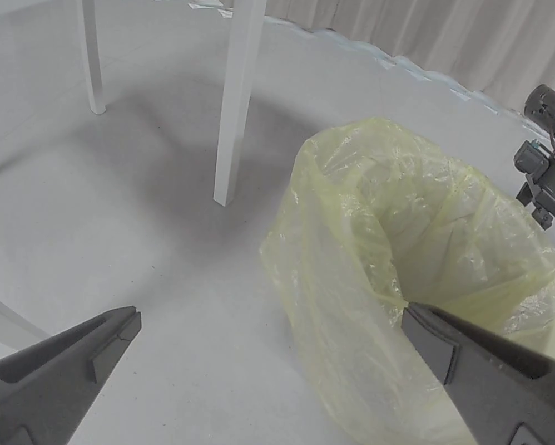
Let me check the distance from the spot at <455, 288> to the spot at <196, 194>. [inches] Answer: Approximately 16.0 inches
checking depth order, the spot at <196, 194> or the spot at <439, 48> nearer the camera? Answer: The spot at <196, 194>
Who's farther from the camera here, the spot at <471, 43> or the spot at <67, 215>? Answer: The spot at <471, 43>
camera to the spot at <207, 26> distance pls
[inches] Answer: Approximately 37.0 inches
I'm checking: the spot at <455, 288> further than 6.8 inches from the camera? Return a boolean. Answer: True
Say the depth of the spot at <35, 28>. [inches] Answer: Approximately 28.3 inches
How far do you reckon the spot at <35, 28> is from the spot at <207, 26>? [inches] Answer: Approximately 27.6 inches
